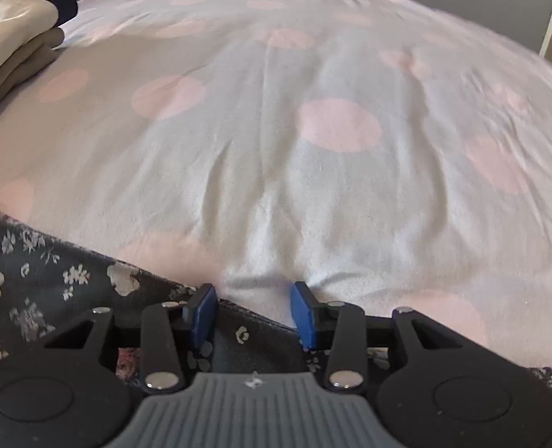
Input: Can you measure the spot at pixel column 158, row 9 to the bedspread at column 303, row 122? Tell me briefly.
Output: Approximately 417 millimeters.
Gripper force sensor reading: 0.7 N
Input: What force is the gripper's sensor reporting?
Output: The gripper's force sensor is reporting 0.7 N.
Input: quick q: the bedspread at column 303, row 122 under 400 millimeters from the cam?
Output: Yes
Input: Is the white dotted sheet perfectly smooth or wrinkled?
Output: The white dotted sheet is wrinkled.
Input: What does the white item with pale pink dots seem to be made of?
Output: It seems to be made of fabric.
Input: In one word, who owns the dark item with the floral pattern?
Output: Unknown
